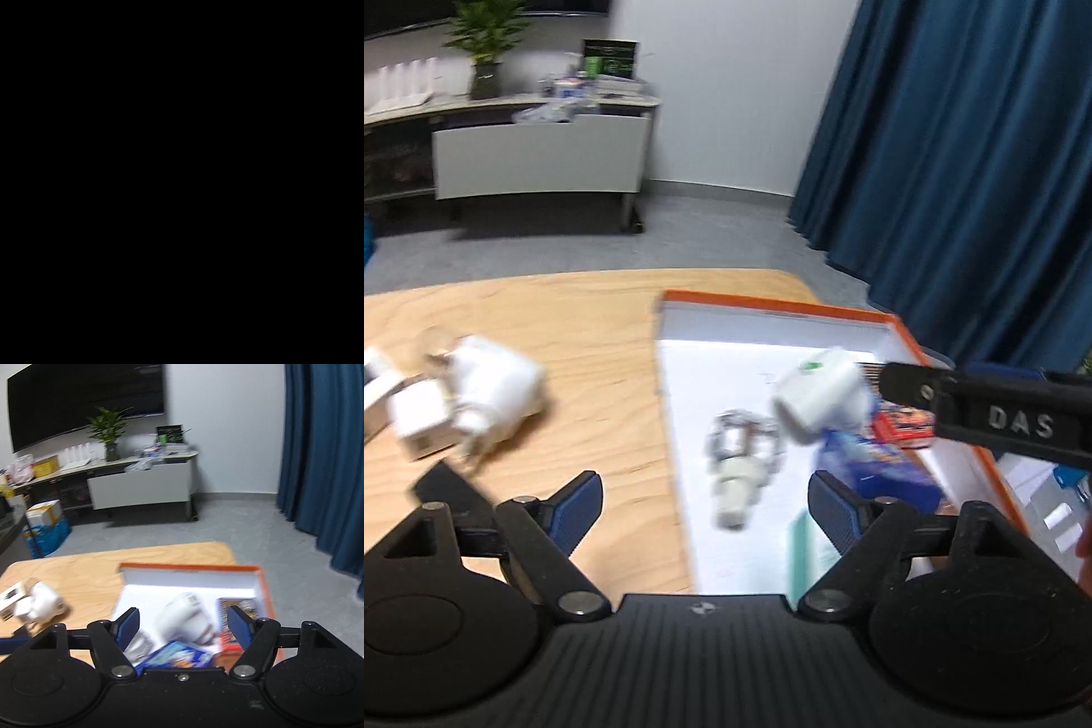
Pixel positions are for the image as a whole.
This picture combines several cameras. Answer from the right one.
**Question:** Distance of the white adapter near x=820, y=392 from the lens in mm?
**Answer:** 280

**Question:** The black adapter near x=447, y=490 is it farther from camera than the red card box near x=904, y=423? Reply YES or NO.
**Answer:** NO.

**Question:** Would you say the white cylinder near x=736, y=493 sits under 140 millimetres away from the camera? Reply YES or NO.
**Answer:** NO.

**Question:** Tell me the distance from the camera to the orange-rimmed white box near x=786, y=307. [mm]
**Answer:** 355

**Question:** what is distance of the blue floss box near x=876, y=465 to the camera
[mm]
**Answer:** 215

